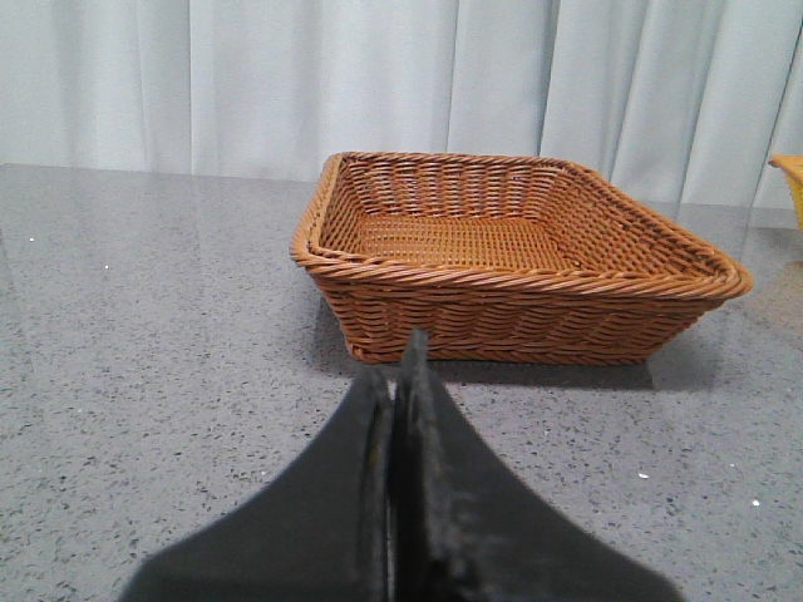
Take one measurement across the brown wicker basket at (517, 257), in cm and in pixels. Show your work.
True size ≈ 23.8 cm
Opposite edges: (292, 257), (733, 260)
Size in pixels = sqrt((733 - 292)^2 + (260 - 257)^2) = 441 px
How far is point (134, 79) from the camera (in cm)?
72.2
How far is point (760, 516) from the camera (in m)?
0.245
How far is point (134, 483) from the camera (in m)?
0.243
